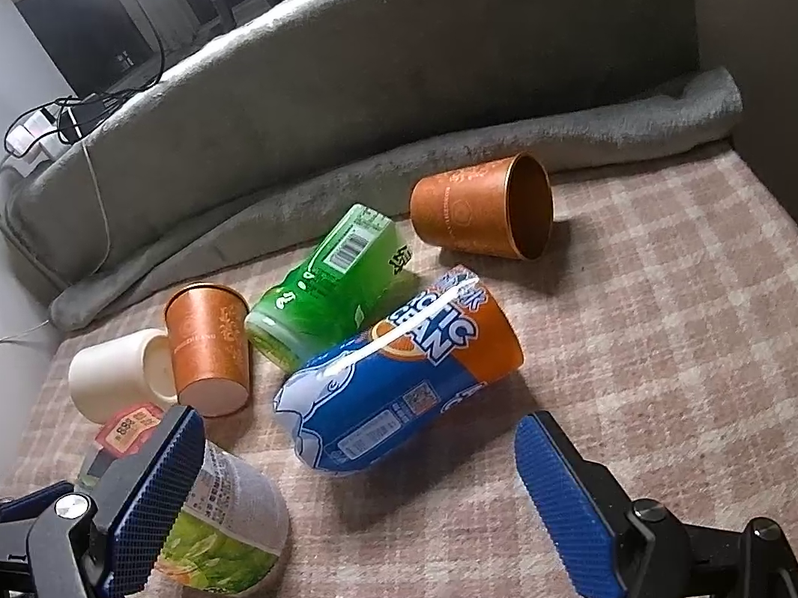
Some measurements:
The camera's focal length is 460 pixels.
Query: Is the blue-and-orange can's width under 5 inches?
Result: Yes.
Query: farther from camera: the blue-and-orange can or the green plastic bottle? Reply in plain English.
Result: Farther: the green plastic bottle
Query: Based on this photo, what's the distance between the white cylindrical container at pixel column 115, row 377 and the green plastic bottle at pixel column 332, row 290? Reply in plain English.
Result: Close to 7.6 inches.
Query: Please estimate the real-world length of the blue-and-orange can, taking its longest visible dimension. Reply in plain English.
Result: That's around 4.8 inches.
